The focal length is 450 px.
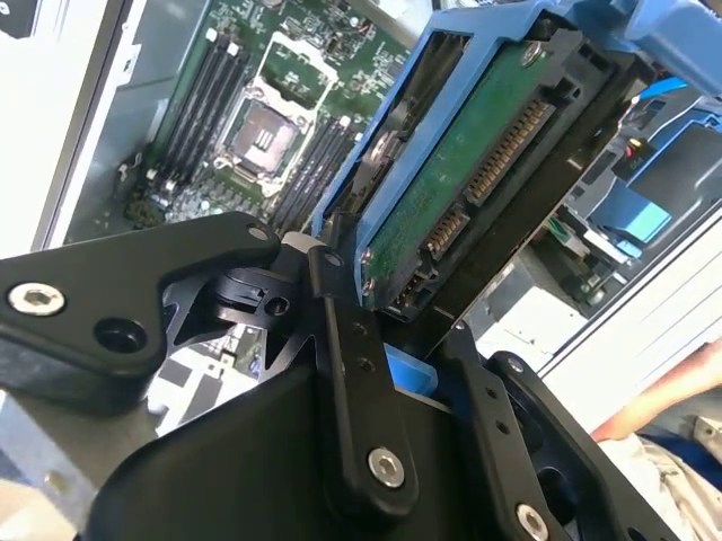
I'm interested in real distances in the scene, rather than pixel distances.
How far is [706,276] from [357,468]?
396 mm

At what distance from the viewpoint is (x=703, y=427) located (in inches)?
42.62

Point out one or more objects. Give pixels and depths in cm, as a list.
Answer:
- disk [474, 169]: 10.0 cm
- motherboard [261, 125]: 44.5 cm

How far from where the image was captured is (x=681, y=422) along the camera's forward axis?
1097 millimetres

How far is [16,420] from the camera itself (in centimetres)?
6.1

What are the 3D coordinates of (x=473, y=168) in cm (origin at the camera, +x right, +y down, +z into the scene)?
(2.6, -2.3, 10.1)

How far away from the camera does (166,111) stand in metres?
0.441

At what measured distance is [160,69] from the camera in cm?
37.3

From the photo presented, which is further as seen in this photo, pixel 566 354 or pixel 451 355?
pixel 566 354

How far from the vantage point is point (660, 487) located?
32.37 inches

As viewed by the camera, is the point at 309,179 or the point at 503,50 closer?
the point at 503,50

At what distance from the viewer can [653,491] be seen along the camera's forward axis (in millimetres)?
808

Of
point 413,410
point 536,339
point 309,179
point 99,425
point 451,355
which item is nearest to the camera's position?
point 99,425

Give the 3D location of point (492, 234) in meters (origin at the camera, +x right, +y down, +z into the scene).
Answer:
(0.031, -0.008, 0.103)

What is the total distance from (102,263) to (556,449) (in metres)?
0.101

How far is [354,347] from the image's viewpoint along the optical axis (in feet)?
0.285

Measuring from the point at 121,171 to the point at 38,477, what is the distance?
41.5cm

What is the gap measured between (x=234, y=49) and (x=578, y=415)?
46.9 centimetres
